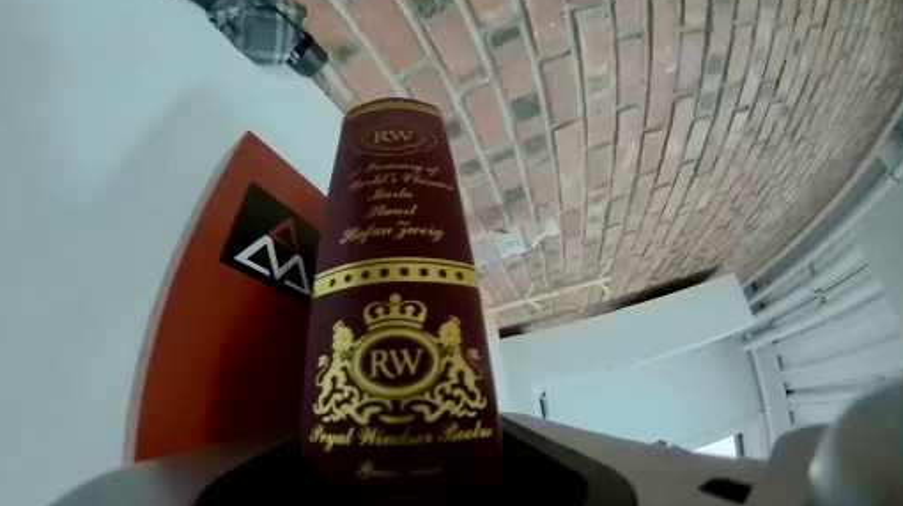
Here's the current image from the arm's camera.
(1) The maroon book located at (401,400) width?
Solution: 0.066 m
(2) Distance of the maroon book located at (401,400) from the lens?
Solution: 0.084 m
